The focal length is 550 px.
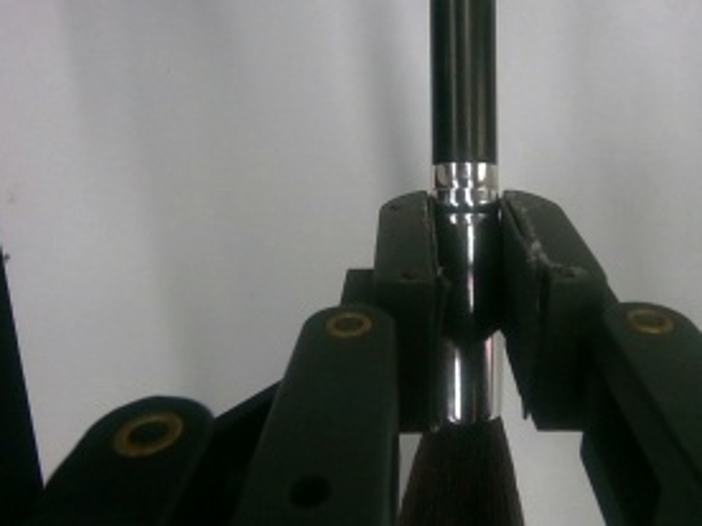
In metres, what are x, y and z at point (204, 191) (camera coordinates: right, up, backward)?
(-0.046, 0.023, -0.185)

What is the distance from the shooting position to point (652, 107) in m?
0.16

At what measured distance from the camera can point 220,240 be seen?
182mm

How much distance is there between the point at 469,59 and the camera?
0.09 metres

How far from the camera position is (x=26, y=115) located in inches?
8.02

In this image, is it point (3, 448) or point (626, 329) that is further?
point (3, 448)

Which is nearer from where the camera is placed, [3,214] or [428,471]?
[428,471]

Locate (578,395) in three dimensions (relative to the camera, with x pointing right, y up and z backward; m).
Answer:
(0.032, -0.018, -0.073)

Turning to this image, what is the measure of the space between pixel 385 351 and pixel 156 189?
0.475ft

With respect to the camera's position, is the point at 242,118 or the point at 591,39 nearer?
the point at 591,39

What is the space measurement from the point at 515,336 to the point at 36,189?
17.7 centimetres

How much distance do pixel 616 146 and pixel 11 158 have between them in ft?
0.65

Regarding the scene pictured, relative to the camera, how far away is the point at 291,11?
18.8 cm

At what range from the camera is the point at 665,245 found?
0.15m

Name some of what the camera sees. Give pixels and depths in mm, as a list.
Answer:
- shiny metal ferrule [469, 285]: 89 mm

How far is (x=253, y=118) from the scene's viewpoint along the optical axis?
185 millimetres

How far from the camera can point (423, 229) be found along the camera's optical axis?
86 mm
